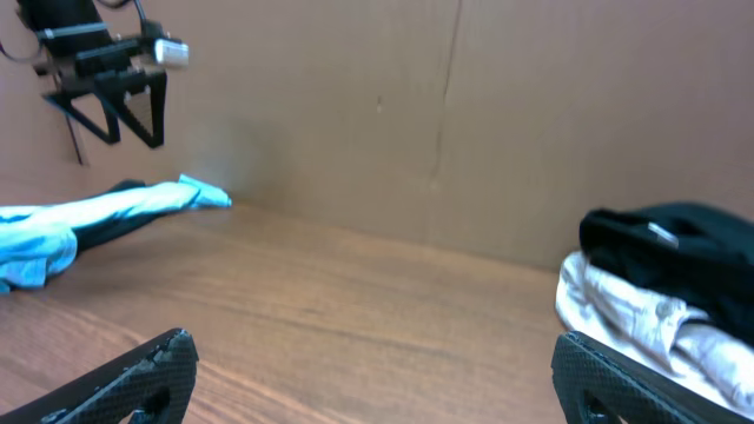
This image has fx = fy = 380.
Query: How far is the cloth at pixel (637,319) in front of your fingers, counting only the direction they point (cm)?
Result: about 21.8cm
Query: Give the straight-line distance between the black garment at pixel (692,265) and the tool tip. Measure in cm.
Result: about 37.8cm
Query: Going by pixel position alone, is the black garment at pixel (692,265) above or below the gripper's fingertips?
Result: above
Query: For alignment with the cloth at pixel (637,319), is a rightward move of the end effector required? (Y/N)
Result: Y
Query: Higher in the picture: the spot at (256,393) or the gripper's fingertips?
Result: the gripper's fingertips
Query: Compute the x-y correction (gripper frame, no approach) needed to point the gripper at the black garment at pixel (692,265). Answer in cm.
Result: right by 28.5cm; down by 11.5cm
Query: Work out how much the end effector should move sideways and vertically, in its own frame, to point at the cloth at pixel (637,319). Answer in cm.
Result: right by 25.3cm; down by 17.6cm
